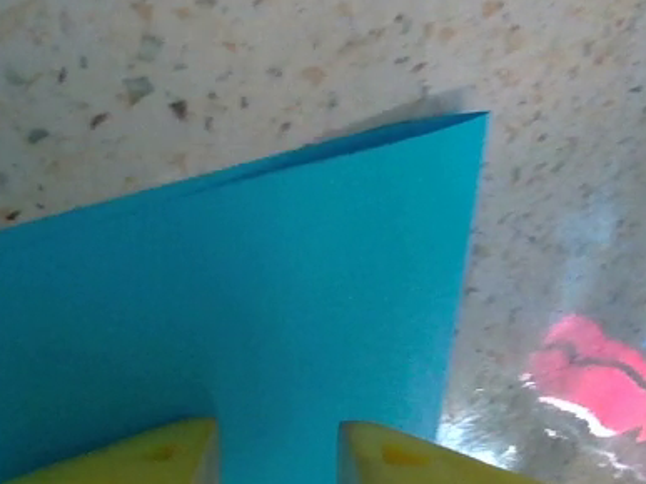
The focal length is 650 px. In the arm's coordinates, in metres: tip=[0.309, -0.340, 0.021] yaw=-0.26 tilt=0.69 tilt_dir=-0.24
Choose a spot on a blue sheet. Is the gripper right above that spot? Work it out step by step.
Blue sheet: pixel (274, 296)
Spot straight below the gripper: (246, 424)
Gap right in the picture: about 0.006 m
Gap up in the picture: about 0.021 m
Picture right, in the arm's axes = (cos(yaw), sin(yaw)) = (cos(-0.26), sin(-0.26)) = (0.966, -0.257)
Picture up, in the arm's axes = (-sin(yaw), cos(yaw)) = (0.257, 0.966)
Move = gap right * picture right + gap up * picture up = 0.006 * (0.966, -0.257) + 0.021 * (0.257, 0.966) = (0.011, 0.019) m
Goal = tip + move = (0.309, -0.340) + (0.011, 0.019) = (0.320, -0.321) m
Distance to move = sqrt(0.011^2 + 0.019^2) = 0.022 m
Lined up (within 0.02 m)? 0.022 >= 0.02, so no
